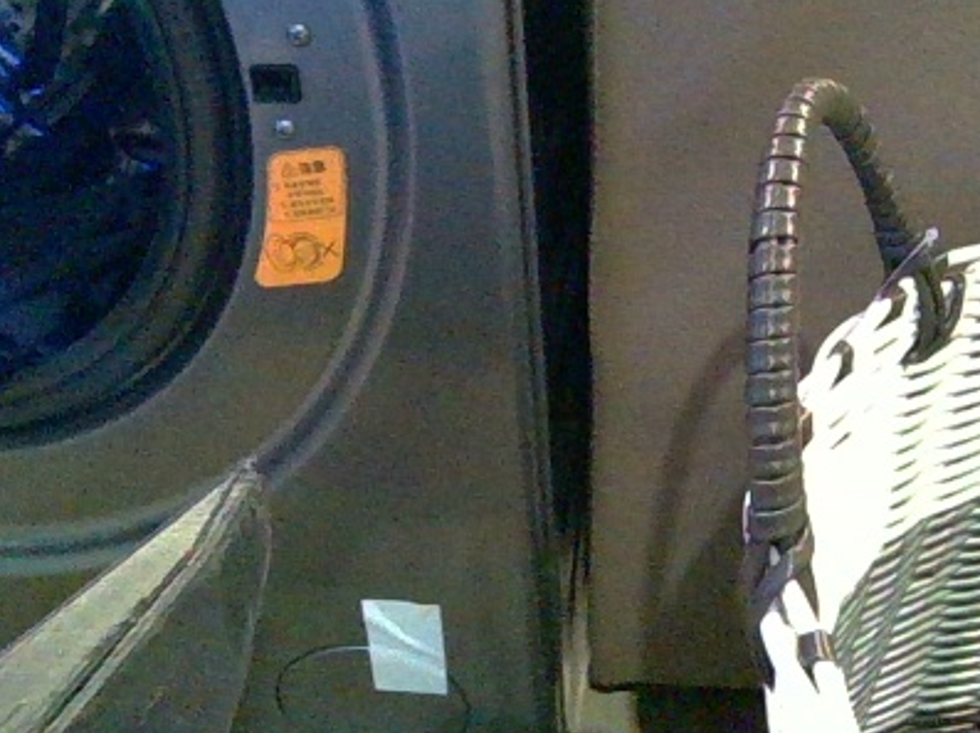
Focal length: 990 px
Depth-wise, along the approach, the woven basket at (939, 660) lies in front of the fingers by 21.0 centimeters.
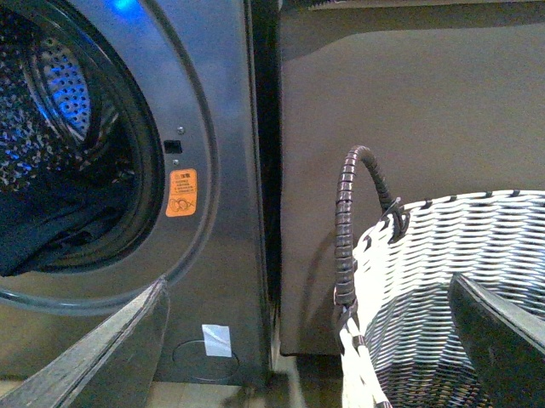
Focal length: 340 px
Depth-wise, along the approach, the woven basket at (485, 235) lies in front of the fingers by 22.8 centimeters.
